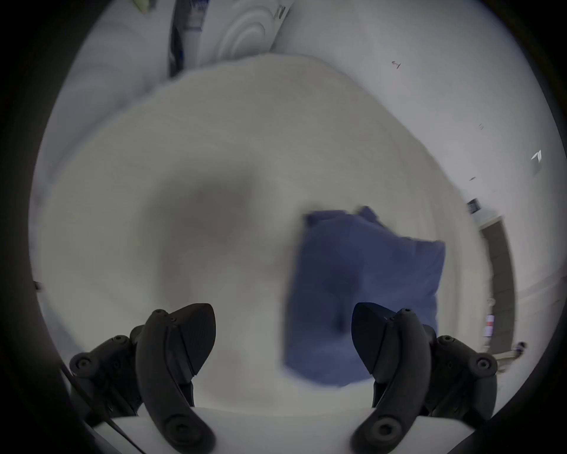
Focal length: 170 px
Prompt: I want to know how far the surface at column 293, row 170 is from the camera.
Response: 21 centimeters.

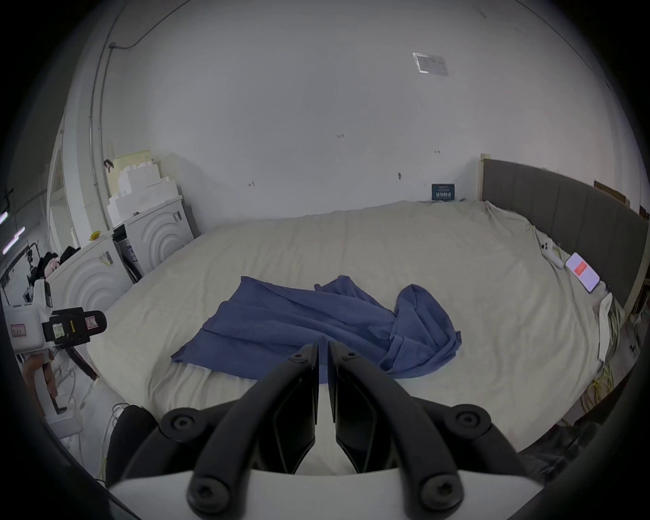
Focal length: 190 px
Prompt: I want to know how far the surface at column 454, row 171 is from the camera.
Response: 101 centimeters.

